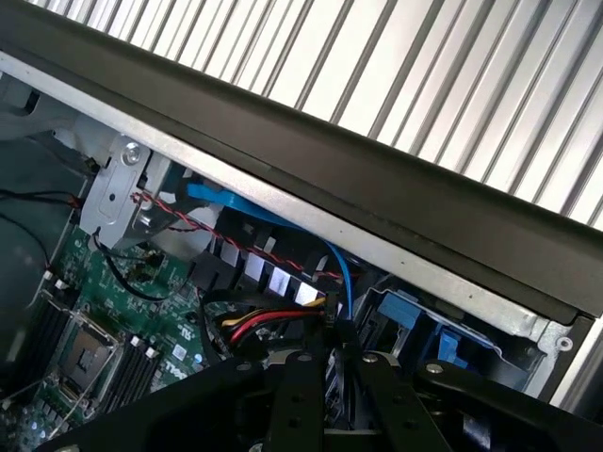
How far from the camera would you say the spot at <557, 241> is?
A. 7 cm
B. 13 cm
B
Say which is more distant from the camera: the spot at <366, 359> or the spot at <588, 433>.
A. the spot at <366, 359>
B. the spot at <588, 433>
A
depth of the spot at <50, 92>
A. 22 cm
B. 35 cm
A
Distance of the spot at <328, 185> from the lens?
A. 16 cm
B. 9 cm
A
